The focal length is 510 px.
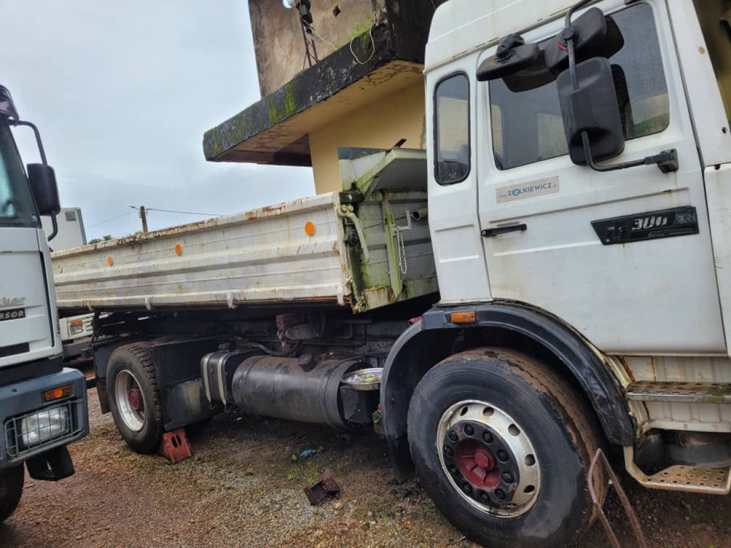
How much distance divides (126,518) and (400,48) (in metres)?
4.57

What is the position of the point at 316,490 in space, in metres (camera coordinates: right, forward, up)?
(-0.33, 3.45, -1.47)

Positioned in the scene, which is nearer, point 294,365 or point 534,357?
point 534,357

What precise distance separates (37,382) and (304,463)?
6.65ft

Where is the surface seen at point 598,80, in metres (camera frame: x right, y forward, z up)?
(0.89, 1.94, 0.74)

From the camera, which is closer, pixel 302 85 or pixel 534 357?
pixel 534 357

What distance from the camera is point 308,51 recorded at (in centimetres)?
682

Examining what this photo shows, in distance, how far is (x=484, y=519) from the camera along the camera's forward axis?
2.58 meters

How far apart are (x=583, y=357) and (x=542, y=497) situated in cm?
70

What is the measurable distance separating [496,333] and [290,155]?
628 cm

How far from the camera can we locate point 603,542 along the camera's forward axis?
2615 mm

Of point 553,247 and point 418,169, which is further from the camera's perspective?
point 418,169

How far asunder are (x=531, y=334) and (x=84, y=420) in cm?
272

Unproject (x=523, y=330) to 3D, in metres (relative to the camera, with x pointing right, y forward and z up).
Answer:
(0.75, 2.41, -0.27)

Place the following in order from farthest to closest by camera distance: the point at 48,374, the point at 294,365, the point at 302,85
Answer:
the point at 302,85, the point at 294,365, the point at 48,374

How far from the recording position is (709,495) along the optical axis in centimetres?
288

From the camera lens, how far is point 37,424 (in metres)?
2.95

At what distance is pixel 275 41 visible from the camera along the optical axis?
8156 mm

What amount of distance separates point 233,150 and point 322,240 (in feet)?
16.3

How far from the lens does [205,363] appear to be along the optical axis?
4.79m

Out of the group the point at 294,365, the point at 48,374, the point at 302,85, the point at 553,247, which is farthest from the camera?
the point at 302,85

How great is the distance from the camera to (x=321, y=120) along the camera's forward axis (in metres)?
6.61

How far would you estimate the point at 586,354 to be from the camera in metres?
2.26
